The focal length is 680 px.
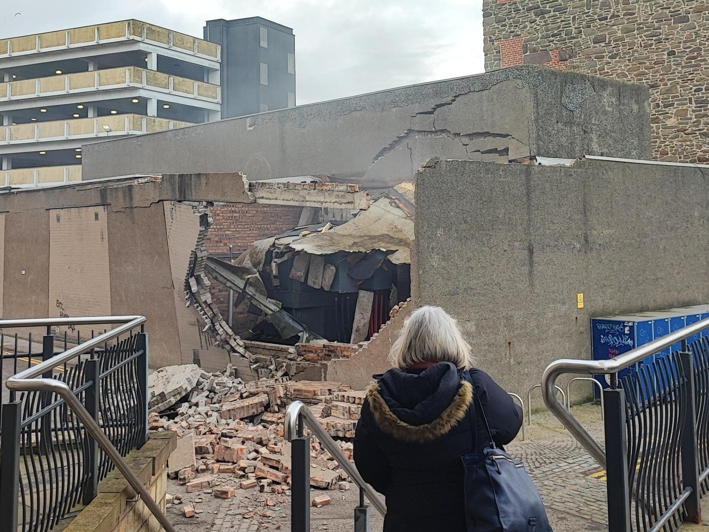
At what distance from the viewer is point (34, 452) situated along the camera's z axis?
13.8 ft

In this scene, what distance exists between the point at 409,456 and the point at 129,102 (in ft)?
155

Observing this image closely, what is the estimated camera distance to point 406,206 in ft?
49.2

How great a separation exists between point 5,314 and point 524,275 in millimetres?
14455

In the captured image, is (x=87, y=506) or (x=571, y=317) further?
(x=571, y=317)

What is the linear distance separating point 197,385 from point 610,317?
7413mm

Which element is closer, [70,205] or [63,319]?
[63,319]

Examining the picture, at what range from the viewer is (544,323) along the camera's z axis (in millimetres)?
11312

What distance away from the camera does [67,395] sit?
366 centimetres

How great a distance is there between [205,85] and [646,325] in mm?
43022

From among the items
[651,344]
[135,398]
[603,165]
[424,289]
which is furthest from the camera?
[603,165]

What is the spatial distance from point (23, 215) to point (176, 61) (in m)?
33.1

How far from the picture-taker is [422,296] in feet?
33.0

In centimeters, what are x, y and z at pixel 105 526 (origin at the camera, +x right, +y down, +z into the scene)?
(-148, 155, 408)

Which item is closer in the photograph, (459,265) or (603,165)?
(459,265)

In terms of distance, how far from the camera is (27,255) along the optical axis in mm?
17930

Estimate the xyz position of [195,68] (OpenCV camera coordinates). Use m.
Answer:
(-11.64, -14.45, 50.13)

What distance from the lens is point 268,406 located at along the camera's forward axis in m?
10.8

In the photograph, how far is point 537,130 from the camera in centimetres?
1274

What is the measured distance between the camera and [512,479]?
2.69 m

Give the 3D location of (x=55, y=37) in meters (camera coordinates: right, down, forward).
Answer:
(-20.46, -15.62, 46.93)

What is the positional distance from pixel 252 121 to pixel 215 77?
33763mm

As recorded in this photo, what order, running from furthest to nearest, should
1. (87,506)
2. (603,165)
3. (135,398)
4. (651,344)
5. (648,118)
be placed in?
(648,118)
(603,165)
(135,398)
(87,506)
(651,344)
